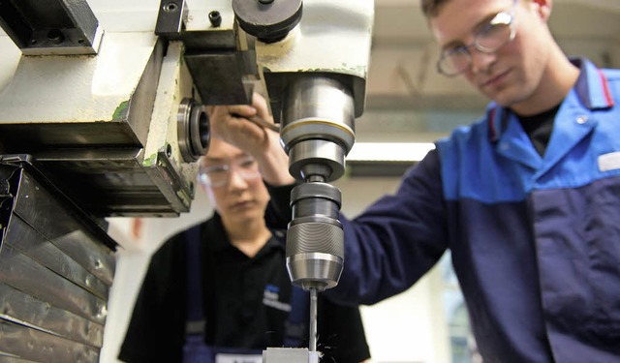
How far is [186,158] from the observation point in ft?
2.13

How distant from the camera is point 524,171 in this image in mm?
1147

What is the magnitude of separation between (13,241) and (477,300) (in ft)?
3.20

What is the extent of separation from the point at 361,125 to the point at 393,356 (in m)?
2.62

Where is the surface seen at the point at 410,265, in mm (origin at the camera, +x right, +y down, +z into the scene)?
(257, 216, 1218)

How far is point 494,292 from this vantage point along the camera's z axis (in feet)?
3.50

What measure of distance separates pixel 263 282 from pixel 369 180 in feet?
4.19

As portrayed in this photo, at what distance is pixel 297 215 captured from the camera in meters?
0.53

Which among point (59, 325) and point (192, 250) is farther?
point (192, 250)

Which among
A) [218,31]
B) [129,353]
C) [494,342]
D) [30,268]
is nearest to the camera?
[30,268]

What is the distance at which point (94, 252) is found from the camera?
2.21 feet

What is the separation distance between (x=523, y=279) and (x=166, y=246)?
126cm

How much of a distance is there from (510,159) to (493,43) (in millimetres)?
308

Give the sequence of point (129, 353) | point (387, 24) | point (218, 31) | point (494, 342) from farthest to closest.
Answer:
point (387, 24) > point (129, 353) > point (494, 342) > point (218, 31)

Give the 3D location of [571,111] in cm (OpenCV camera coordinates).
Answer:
(64, -17, 117)

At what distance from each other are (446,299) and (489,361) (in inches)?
86.4

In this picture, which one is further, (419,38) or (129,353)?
(419,38)

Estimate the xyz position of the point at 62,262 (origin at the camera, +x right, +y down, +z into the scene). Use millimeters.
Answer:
(-305, 100, 584)

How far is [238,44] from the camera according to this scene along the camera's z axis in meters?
0.67

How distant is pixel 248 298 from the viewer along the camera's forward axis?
1603 millimetres

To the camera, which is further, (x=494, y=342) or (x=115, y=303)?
(x=115, y=303)

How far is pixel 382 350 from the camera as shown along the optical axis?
3.02 m

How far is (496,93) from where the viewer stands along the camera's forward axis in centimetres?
126
